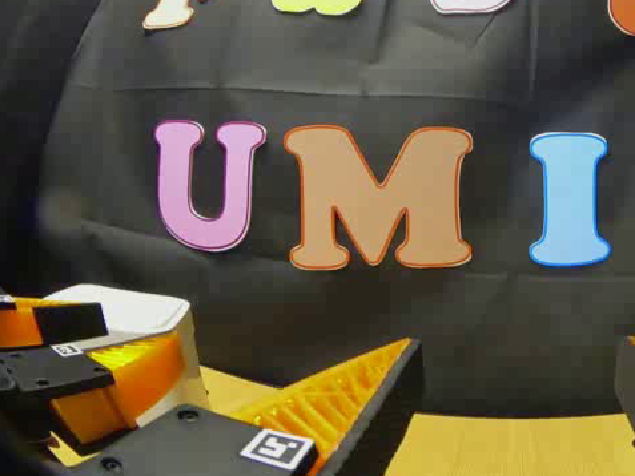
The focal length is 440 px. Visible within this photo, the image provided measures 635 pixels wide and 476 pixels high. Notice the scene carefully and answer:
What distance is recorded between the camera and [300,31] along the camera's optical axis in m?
0.85

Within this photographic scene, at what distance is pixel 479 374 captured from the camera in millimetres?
733

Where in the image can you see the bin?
[137,317]

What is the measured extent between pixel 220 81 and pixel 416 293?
64.0 cm

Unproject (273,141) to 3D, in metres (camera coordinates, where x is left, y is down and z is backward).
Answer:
(0.094, -0.205, -0.846)

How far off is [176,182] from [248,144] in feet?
0.65

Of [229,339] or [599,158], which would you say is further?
[229,339]

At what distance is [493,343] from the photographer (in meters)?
0.72

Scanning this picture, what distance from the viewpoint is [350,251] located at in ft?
2.60

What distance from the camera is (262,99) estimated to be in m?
0.86

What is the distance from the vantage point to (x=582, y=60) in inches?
25.82

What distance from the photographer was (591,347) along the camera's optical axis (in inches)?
25.86

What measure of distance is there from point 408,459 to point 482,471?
11.5 cm

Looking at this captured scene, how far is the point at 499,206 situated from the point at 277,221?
16.35 inches

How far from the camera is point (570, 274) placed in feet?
2.20

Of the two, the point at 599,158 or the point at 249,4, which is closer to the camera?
the point at 599,158

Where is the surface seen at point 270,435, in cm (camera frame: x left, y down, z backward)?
(1.6, 5.0, -9.2)
